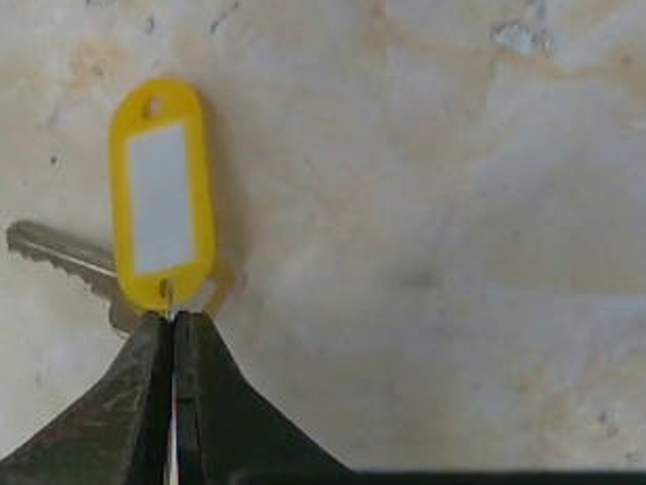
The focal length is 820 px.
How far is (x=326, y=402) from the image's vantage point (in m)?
0.167

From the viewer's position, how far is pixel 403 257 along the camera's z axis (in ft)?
0.542

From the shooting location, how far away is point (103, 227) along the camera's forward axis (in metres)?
0.172

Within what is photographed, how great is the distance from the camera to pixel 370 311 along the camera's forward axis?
6.53 inches

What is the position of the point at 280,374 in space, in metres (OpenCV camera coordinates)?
(-0.009, 0.027, 0.168)

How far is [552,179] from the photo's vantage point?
0.162 m

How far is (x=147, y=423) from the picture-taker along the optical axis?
3.68 inches

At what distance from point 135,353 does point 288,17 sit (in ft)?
0.272

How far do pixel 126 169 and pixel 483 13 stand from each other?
7.6cm

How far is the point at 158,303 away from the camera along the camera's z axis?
0.525ft

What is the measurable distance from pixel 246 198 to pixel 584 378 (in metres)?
0.073

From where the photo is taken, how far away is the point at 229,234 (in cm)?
16.9

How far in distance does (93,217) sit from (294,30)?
0.058m

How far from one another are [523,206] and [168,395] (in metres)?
0.084

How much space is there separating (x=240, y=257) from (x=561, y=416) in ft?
0.223

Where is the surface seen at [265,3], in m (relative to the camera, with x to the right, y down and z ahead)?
(-0.012, -0.049, 0.168)

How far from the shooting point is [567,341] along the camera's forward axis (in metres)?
0.162

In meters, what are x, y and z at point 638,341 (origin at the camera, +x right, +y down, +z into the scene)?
(0.057, 0.018, 0.161)
